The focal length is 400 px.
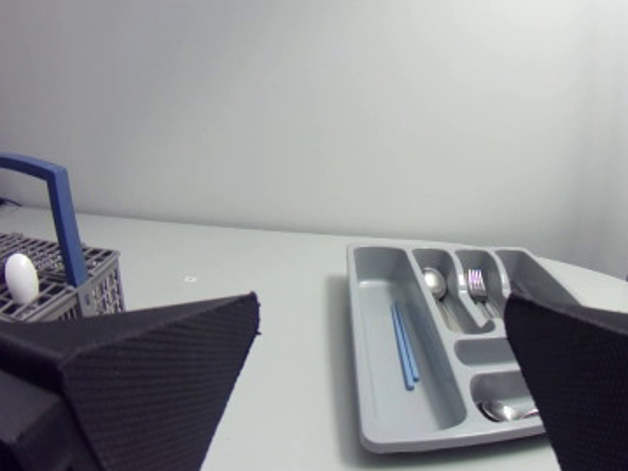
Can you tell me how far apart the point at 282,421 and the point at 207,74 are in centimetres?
67.7

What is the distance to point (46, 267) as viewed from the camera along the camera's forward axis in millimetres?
294

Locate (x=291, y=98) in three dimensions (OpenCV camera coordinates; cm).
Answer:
(-5.0, -26.5, 75.0)

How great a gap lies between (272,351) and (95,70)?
76.7 centimetres

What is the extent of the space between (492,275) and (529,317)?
1.635 ft

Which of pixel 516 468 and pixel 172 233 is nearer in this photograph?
pixel 516 468

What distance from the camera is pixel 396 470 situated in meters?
0.261

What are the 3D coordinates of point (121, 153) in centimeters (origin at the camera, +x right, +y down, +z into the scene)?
(-44.8, -17.5, 82.5)

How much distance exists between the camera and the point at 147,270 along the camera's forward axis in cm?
60.1

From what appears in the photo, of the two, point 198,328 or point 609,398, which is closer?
point 609,398

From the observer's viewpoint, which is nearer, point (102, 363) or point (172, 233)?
point (102, 363)

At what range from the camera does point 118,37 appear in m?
0.741

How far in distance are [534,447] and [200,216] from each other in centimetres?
75.9

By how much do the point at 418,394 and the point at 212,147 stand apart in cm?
64.0

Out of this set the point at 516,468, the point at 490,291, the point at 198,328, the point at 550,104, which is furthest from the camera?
the point at 550,104

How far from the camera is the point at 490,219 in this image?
786 mm

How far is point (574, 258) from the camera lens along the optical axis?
2.594 ft

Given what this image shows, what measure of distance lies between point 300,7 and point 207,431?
2.557 ft

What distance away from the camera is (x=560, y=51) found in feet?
2.132

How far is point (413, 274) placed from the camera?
1.627 ft

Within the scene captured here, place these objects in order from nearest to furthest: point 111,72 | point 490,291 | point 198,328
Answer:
point 198,328, point 490,291, point 111,72

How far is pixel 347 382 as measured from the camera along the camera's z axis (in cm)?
37.0

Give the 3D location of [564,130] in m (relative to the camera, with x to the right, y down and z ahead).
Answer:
(0.527, -0.220, 0.703)
